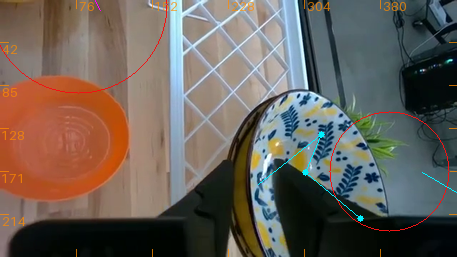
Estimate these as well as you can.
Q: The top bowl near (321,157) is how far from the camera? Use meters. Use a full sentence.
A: The camera sees the top bowl near (321,157) at a depth of 0.174 m.
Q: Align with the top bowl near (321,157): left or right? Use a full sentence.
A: The side of the gripper that the top bowl near (321,157) is on is the right.
